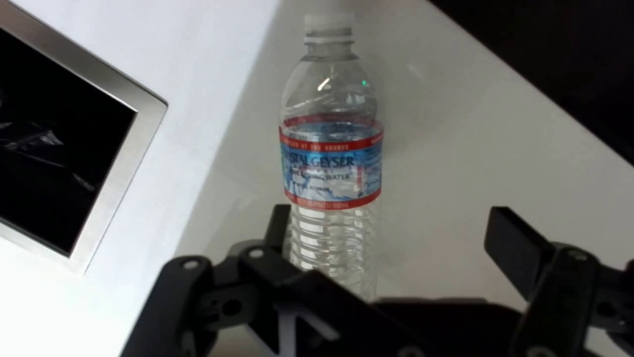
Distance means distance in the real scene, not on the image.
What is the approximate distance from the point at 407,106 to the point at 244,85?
110 mm

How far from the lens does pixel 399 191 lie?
0.267 meters

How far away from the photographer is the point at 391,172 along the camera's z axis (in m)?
0.262

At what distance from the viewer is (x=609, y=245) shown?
0.271m

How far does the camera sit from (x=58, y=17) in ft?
0.778

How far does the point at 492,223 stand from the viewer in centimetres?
15.6

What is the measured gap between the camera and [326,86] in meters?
0.196

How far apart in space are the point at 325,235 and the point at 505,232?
10.5cm

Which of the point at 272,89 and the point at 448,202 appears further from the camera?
the point at 448,202

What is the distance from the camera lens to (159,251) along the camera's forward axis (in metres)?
0.303

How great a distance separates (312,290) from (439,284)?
234 mm

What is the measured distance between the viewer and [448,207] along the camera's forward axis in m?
0.269

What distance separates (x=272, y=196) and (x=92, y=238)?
0.159 meters

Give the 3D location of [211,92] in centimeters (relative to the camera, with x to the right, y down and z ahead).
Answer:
(-7.3, -6.0, 24.9)

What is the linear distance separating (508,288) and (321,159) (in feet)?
0.667

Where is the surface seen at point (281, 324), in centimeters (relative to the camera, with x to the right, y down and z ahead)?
(-1.0, 3.9, 9.8)

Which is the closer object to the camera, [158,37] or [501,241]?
[501,241]

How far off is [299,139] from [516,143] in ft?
0.502

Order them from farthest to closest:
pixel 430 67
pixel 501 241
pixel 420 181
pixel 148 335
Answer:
1. pixel 420 181
2. pixel 430 67
3. pixel 501 241
4. pixel 148 335

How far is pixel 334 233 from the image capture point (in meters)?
0.221

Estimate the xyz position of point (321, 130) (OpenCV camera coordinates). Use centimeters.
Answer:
(0.1, -2.7, 19.4)

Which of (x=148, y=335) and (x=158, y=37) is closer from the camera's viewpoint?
(x=148, y=335)

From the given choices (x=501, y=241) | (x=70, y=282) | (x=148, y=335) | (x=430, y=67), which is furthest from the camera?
(x=70, y=282)
